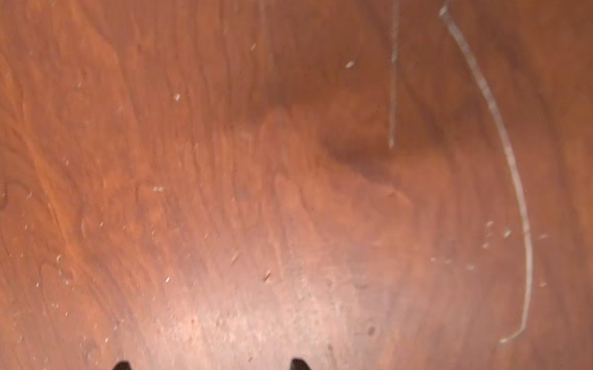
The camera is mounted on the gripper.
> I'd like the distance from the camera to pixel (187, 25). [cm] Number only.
13.5
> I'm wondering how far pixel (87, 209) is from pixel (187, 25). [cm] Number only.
9.5
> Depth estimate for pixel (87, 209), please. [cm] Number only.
15.9
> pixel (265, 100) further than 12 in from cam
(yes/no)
No
